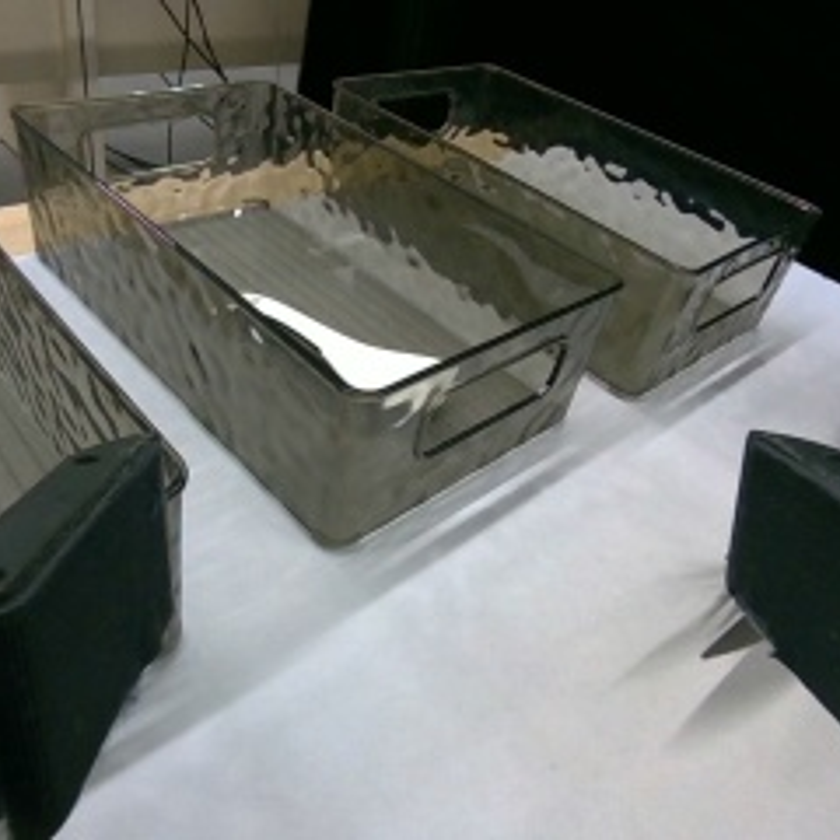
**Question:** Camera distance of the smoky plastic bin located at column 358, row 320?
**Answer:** The z-distance from the camera to the smoky plastic bin located at column 358, row 320 is 40.1 cm.

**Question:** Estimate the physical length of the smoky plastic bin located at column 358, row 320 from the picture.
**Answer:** The overall length of the smoky plastic bin located at column 358, row 320 works out to 27.1 cm.

